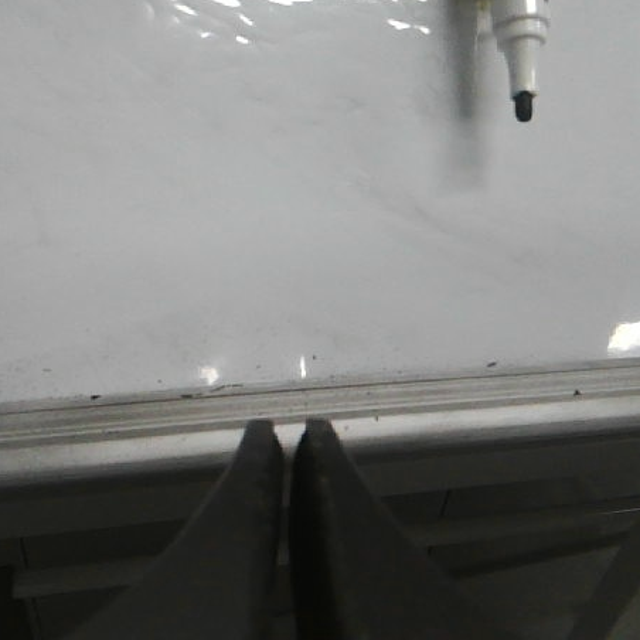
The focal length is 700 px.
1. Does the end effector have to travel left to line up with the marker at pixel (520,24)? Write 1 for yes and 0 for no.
0
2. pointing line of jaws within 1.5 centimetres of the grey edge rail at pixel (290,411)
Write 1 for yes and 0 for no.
0
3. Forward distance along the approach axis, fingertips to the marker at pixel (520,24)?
about 11.0 centimetres
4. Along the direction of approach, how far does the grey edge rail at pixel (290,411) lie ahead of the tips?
about 6.3 centimetres
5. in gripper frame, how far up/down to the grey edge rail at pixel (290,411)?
2.8 centimetres down
